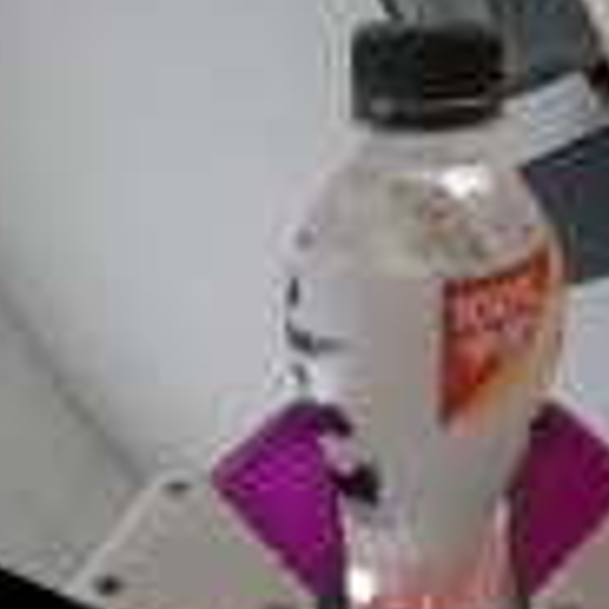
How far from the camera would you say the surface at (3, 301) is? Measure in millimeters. 1993 mm.
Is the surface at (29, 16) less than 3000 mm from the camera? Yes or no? Yes.
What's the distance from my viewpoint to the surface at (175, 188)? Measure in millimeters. 1649 mm.
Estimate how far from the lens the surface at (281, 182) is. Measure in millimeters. 1587 mm.
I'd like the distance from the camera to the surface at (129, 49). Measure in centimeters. 148.2 cm.
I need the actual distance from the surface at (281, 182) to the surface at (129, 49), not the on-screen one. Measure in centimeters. 58.5 cm.
